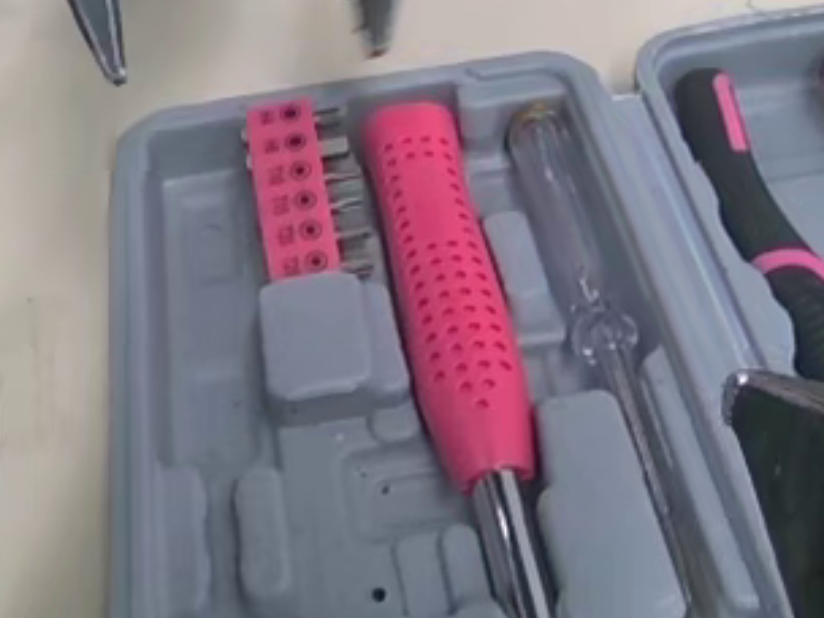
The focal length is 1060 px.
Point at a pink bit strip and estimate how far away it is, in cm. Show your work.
Position in the image: (291, 180)
Endpoints: (252, 196), (327, 183)
Apparent size = √((327 − 252)² + (196 − 183)²) = 76 px
Physical size ≈ 1.7 cm
Distance from the camera = focal length × physical size / apparent size = 1060 × 1.7 / 76 = 23.7 cm
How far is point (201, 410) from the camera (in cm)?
22.5
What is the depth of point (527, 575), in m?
0.186
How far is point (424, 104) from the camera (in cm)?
25.4
